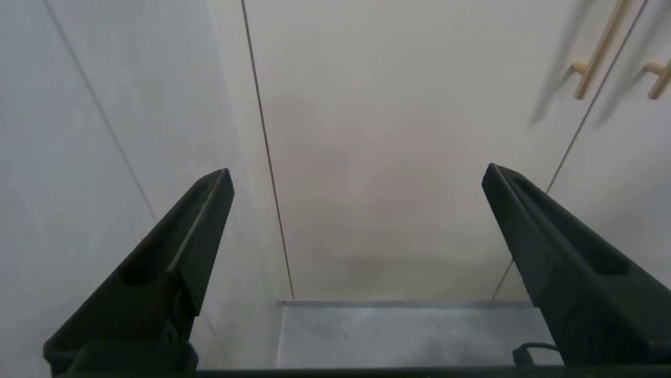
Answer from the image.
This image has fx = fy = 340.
Are the camera and pixel [376, 182] separated by more than 1 m?
[a] Yes [b] No
[b] No
Pixel [347, 129] — depth?
[a] 0.417 m [b] 1.853 m [c] 1.127 m [d] 0.686 m
[a] 0.417 m
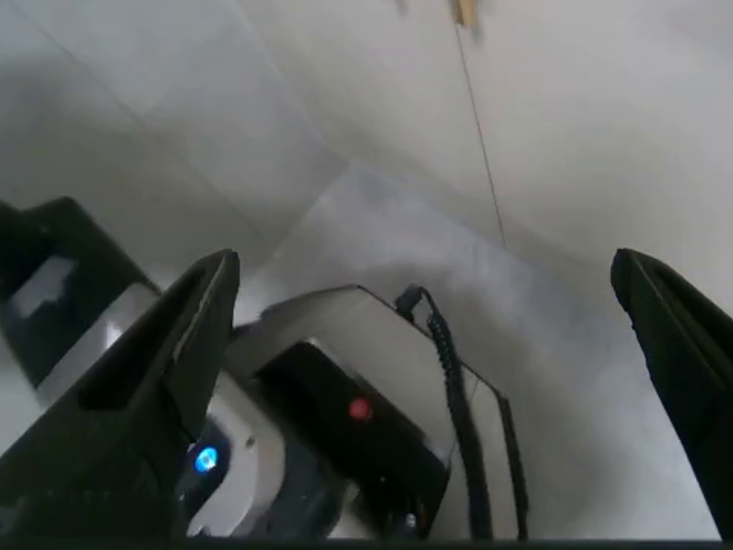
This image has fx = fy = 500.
Are the camera and pixel [552, 153] separated by more than 0.22 m?
[a] No [b] Yes
[b] Yes
Pixel [297, 229] — depth?
[a] 1.042 m [b] 2.181 m [c] 0.498 m [d] 4.566 m
[a] 1.042 m
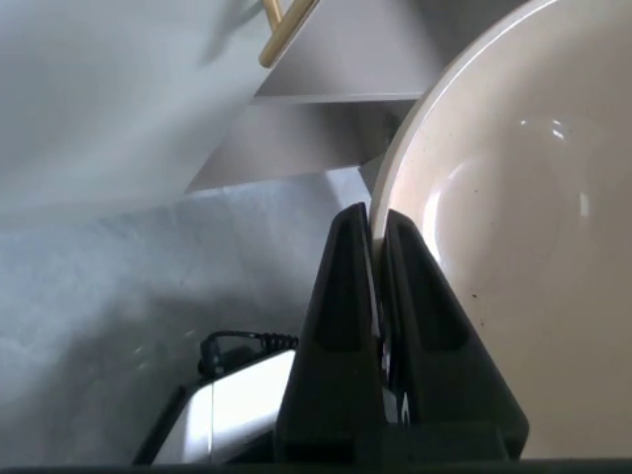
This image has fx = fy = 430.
Are the camera and pixel [557, 231] separated by more than 0.08 m?
[a] No [b] Yes
[b] Yes
Pixel [142, 40] — depth?
[a] 0.104 m [b] 0.254 m [c] 0.066 m [d] 0.162 m
[b] 0.254 m
